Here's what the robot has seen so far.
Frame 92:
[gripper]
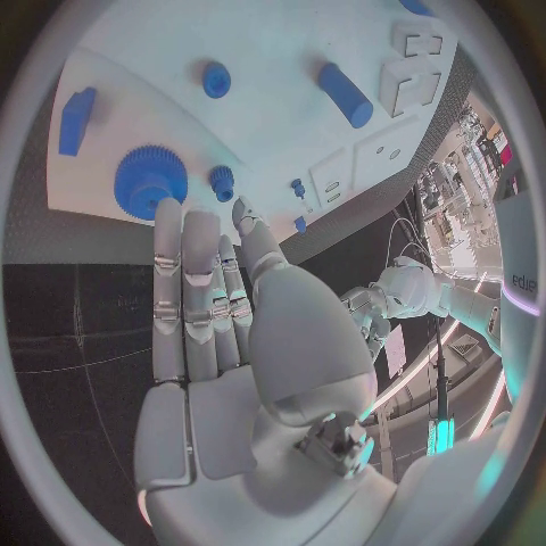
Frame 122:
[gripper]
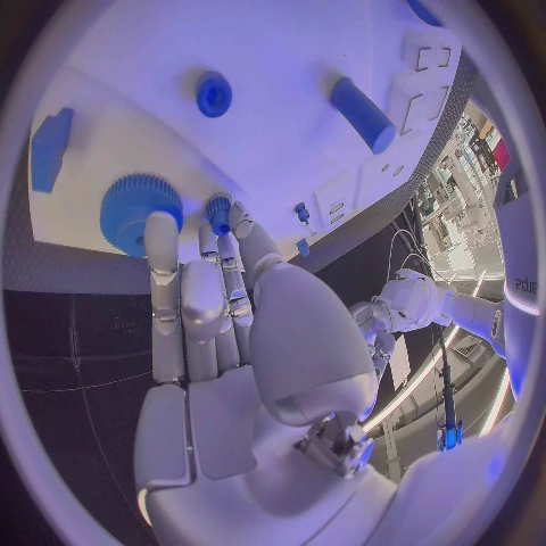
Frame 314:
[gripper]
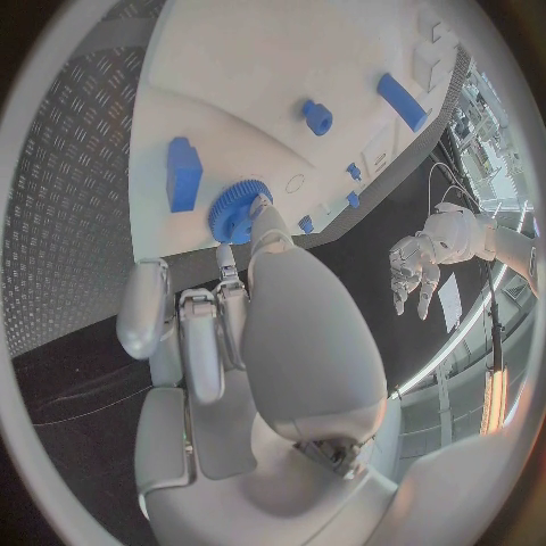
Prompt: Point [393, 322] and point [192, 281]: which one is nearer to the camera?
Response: point [192, 281]

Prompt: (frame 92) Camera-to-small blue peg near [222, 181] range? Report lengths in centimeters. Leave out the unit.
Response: 11.9

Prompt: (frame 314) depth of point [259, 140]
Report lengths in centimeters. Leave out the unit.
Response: 8.7

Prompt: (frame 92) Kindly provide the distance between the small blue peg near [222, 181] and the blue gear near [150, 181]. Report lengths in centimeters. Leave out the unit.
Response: 5.9

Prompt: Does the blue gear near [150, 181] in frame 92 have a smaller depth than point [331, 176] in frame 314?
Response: yes

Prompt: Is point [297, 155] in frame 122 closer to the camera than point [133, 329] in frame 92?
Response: yes

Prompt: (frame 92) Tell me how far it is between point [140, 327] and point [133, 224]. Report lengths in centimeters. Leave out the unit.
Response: 60.2

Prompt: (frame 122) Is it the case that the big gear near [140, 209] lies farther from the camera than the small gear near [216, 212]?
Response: no

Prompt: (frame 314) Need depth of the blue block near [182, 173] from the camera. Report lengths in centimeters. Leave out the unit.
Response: 5.1

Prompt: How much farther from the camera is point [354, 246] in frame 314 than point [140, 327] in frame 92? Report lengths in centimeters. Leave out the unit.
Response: 39.7

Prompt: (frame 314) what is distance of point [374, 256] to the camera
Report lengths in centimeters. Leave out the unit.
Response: 84.2

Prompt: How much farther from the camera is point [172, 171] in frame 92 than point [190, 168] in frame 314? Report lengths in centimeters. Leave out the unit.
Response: 3.8

